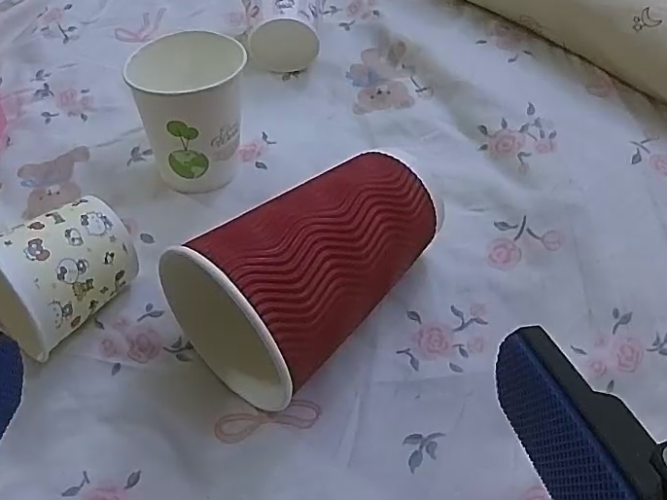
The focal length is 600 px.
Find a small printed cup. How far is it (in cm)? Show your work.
Position in the image: (284, 11)
Edges: (245, 19), (321, 13)
Apparent size = sqrt((321 - 245)^2 + (19 - 13)^2) = 76 px
Actual size: about 5.6 cm
Depth = focal length * actual size / apparent size = 600 * 5.6 / 76 = 44.2 cm
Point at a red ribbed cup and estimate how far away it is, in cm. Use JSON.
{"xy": [298, 268], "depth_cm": 23.7}
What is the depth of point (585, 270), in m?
0.28
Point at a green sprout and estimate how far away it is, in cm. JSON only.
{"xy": [188, 162], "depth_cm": 34.9}
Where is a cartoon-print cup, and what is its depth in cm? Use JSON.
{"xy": [55, 273], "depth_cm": 26.7}
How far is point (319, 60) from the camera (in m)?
0.46
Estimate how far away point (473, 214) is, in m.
0.33
